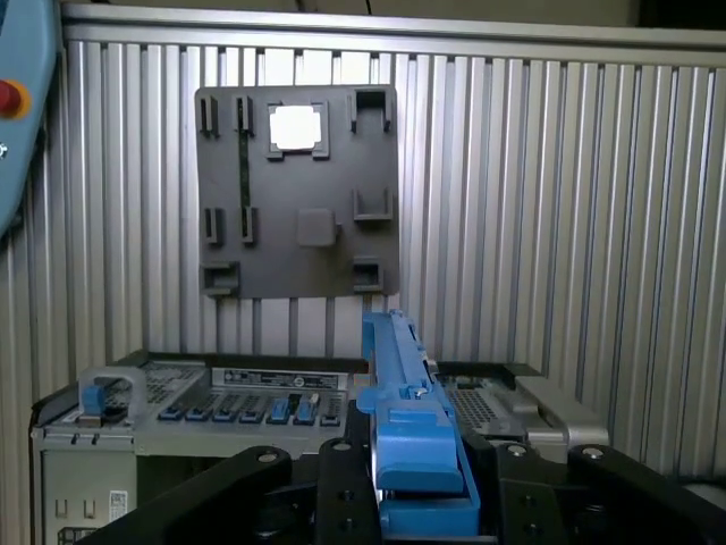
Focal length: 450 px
The point at 145,261 sits 0.468 m from the camera.
A straight line from the point at 585,337 to the point at 501,345 would be 0.094 m long.
From where the picture was taken, the point at 178,183 is about 0.467 m away.
From the lens, the point at 668,99 is about 0.482 m away.
